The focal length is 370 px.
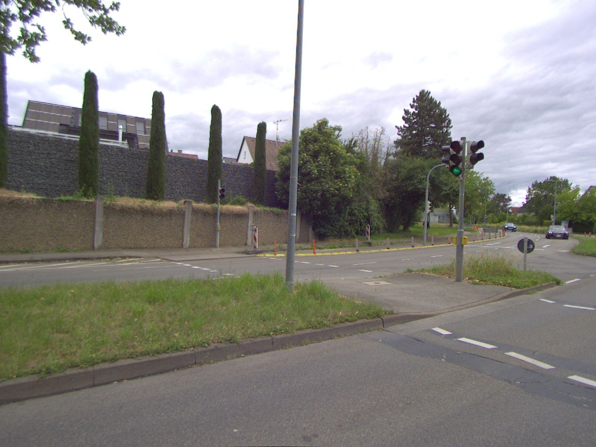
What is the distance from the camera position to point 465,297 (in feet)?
25.4

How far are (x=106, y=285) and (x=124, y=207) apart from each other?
34.6ft

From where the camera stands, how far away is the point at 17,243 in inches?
547

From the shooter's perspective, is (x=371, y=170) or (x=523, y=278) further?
(x=371, y=170)

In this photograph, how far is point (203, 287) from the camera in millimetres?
7097

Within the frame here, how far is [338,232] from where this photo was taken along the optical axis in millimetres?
27653

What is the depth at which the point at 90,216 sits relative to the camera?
15458 millimetres

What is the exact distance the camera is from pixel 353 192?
26.4 metres

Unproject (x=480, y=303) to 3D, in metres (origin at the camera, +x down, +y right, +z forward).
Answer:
(1.51, 3.56, 7.39)

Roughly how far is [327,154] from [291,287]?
697 inches

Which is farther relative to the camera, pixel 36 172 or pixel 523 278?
pixel 36 172

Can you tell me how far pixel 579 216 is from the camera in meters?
81.4

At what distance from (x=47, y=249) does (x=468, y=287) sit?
49.9 ft

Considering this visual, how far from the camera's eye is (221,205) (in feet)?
64.7

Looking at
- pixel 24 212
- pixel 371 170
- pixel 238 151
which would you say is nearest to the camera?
pixel 24 212

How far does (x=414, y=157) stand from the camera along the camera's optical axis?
37477mm

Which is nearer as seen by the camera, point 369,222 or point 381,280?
point 381,280

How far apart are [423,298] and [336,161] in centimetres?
1800

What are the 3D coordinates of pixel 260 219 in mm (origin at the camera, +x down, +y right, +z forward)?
(-235, -2236, 21884)

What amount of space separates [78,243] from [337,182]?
15.0 meters

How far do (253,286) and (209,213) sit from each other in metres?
12.8

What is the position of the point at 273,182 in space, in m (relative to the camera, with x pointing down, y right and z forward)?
(-2.67, -1.69, 25.06)

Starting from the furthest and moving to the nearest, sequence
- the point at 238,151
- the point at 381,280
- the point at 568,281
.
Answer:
the point at 238,151, the point at 568,281, the point at 381,280
